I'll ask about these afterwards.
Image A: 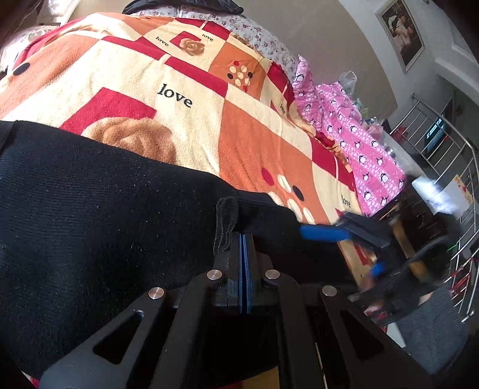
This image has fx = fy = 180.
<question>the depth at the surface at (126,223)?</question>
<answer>8.2 cm</answer>
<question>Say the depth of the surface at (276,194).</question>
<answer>25.4 cm</answer>
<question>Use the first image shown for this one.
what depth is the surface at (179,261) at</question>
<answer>9.2 cm</answer>
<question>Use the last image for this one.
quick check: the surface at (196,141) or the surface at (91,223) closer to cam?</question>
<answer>the surface at (91,223)</answer>
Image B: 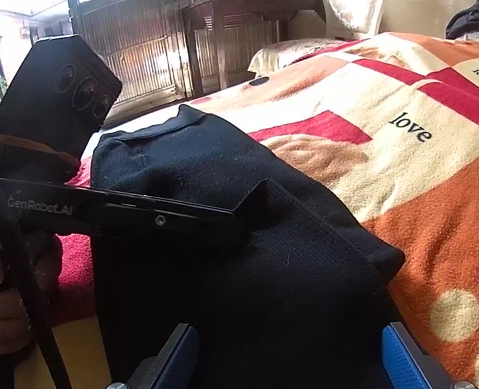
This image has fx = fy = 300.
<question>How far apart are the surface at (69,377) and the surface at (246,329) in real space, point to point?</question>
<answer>10.7 cm</answer>
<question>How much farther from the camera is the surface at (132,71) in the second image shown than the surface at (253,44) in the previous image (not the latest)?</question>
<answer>151.5 cm</answer>
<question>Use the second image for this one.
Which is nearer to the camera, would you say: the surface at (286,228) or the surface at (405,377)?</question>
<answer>the surface at (405,377)</answer>
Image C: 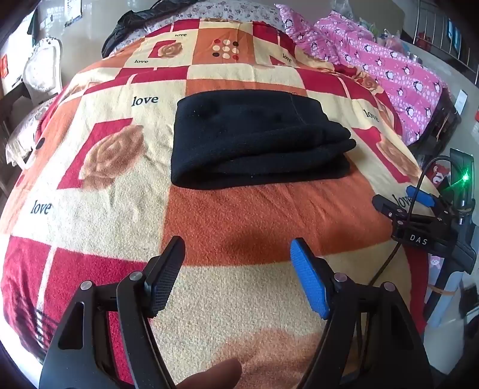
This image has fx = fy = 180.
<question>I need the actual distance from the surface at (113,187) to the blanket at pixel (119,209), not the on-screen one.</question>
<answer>3.4 cm</answer>
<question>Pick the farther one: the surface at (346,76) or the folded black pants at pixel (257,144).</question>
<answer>the surface at (346,76)</answer>
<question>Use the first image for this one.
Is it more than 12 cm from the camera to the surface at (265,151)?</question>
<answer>yes</answer>
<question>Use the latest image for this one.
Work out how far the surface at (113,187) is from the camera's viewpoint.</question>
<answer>17.2 cm</answer>
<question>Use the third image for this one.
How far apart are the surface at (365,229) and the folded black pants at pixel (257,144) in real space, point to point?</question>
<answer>14.4 cm</answer>
